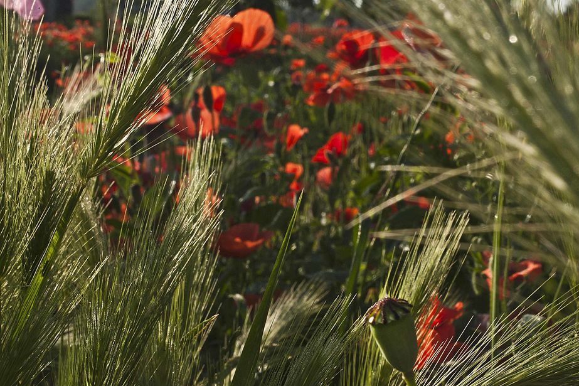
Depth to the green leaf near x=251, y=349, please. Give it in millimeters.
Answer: 290 millimetres
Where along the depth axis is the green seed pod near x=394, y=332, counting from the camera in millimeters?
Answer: 271 millimetres
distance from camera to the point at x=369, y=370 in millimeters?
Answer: 321 millimetres
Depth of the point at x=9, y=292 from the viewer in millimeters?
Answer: 296 millimetres
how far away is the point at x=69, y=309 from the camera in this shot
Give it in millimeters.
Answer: 311 millimetres
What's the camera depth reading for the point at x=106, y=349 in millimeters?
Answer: 294 millimetres
